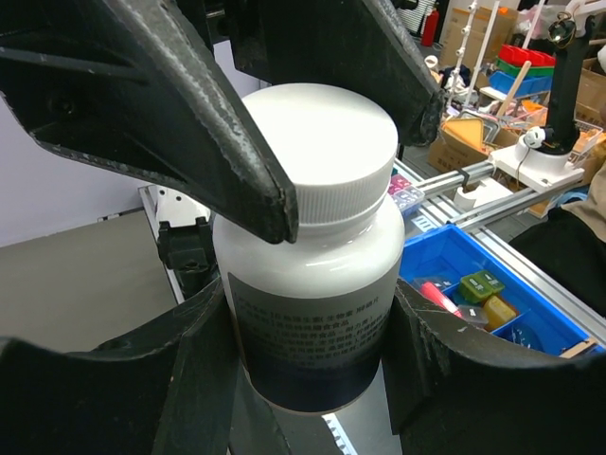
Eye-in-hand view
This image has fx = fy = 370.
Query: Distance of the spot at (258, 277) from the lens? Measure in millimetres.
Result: Approximately 82 mm.
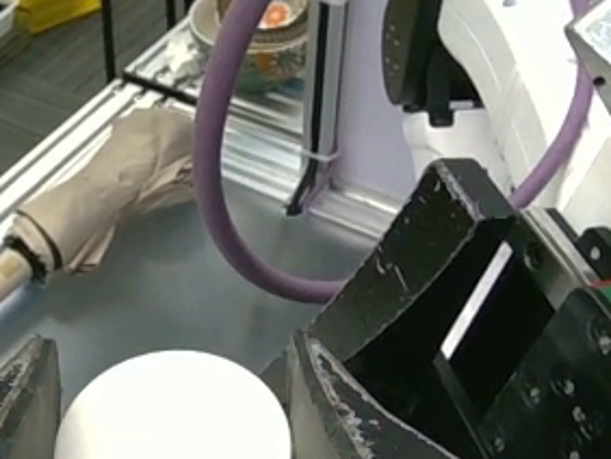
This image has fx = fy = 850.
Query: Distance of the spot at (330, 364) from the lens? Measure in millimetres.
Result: Approximately 132 mm.
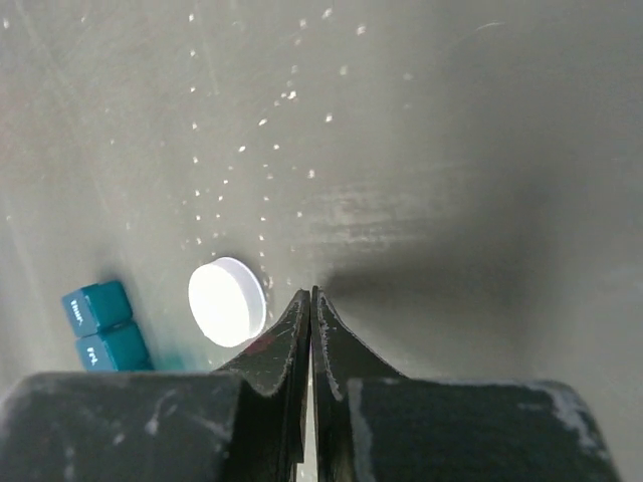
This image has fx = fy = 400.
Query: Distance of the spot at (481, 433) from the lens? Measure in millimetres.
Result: Approximately 31 mm.
